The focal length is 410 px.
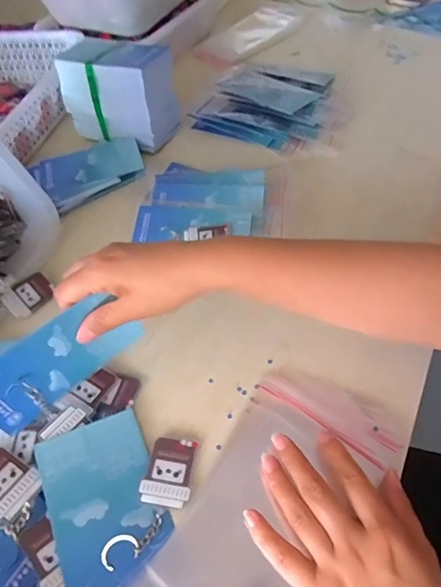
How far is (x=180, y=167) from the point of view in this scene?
0.556m

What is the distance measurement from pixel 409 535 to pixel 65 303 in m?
0.279

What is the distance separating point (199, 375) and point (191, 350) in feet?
0.090

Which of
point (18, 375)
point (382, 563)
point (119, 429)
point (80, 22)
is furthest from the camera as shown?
point (80, 22)

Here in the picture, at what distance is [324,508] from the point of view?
0.885ft

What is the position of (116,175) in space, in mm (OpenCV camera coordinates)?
(-135, -154, 538)

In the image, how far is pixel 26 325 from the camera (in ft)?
1.395

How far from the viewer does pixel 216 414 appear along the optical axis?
354mm

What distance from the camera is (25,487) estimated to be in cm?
31.0

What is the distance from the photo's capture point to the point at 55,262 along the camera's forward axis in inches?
18.64

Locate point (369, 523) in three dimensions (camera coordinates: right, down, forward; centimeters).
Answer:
(9.3, 14.4, 25.9)

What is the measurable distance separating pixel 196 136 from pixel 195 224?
208 mm

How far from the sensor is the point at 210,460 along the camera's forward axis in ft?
1.084

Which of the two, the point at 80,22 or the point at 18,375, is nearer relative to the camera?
the point at 18,375

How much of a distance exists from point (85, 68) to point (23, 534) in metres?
0.528

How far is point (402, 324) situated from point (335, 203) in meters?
0.302

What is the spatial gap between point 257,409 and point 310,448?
5.3 cm

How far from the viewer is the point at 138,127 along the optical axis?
0.572 metres

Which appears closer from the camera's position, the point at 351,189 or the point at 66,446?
the point at 66,446

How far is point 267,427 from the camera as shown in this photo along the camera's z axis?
1.121 ft

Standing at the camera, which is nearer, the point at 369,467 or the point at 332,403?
the point at 369,467

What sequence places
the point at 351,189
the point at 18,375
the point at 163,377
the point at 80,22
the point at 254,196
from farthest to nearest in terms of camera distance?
the point at 80,22, the point at 351,189, the point at 254,196, the point at 163,377, the point at 18,375

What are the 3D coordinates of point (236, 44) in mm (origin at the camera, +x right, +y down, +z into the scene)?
(32, -504, 836)
